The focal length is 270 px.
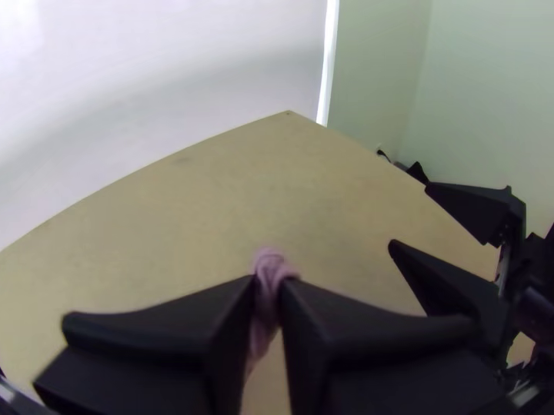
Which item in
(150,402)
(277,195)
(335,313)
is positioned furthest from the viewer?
(277,195)

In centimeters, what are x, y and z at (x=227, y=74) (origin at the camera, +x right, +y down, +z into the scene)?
(-11.7, -32.1, 57.7)

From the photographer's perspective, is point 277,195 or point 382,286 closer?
point 382,286

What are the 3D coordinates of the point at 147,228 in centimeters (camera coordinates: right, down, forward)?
(-19.1, 3.1, 35.8)

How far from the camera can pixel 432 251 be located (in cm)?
33.8

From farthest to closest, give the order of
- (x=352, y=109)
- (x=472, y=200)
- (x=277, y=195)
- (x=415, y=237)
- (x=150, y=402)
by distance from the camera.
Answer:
(x=352, y=109)
(x=277, y=195)
(x=415, y=237)
(x=472, y=200)
(x=150, y=402)

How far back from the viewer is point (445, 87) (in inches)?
48.27

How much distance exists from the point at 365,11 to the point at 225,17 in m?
0.56

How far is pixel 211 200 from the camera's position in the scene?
1.325 ft

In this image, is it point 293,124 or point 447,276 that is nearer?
point 447,276

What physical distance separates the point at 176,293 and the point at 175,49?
471 mm

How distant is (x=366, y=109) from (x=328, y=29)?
18.61 inches

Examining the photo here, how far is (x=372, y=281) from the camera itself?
30.6cm

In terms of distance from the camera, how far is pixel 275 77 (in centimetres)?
68.1

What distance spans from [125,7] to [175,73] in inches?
7.61

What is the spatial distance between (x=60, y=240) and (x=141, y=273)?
0.619 feet

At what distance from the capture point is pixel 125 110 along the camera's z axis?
1.490 ft

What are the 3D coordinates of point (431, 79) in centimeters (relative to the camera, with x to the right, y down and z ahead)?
(93.2, -76.9, 126.3)

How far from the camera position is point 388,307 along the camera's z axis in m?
0.28

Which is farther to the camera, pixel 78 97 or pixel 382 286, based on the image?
pixel 78 97

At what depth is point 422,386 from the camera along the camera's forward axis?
3.3cm

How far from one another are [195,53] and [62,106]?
0.988 ft

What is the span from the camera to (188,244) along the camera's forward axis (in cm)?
34.2
